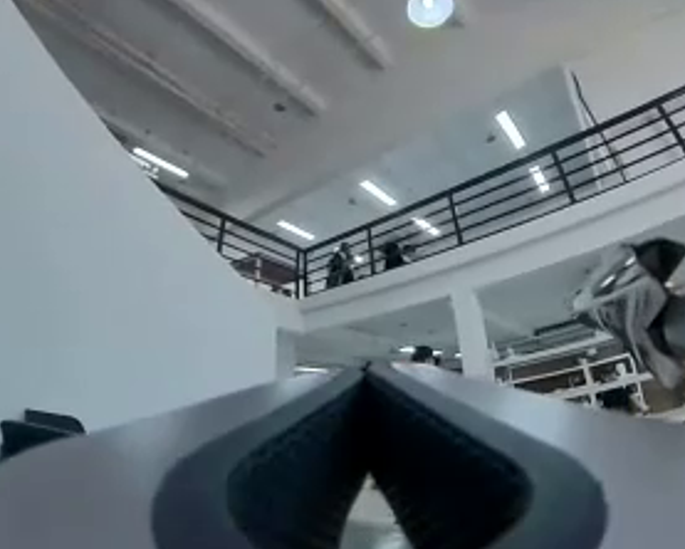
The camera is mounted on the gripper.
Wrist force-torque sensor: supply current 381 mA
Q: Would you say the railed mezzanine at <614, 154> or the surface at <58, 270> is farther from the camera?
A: Between the railed mezzanine at <614, 154> and the surface at <58, 270>, the more distant from the lens is the railed mezzanine at <614, 154>.
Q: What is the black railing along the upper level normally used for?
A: Keeping people from falling off
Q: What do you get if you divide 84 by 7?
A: 12
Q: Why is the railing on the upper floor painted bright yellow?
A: It isn't yellow; the railing is black.
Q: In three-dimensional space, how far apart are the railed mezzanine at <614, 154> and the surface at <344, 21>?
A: The railed mezzanine at <614, 154> and the surface at <344, 21> sit about 13.4 feet from each other.
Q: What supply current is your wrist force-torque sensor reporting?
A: 381 mA
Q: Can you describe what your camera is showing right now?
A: Past the dark gripper fingers at the bottom, I see a tall white indoor space with an upper level behind a black railing, lit ceilings, and white shelving below on the right.
